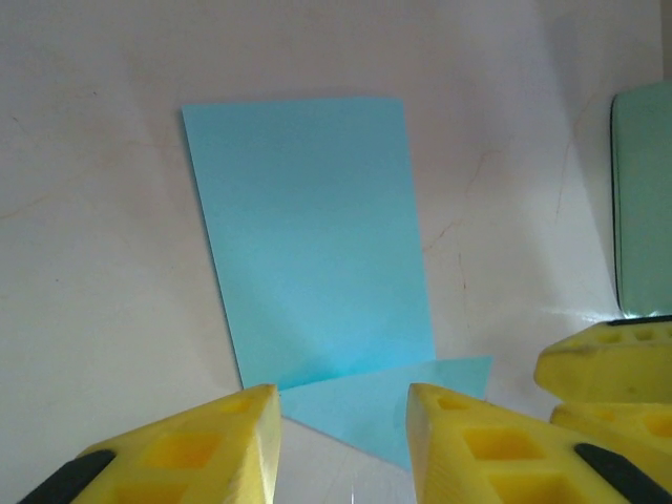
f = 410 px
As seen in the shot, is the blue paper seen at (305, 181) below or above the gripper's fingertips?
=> above
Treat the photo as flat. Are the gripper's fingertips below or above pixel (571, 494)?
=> above
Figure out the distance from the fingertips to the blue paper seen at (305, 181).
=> 9.3 centimeters
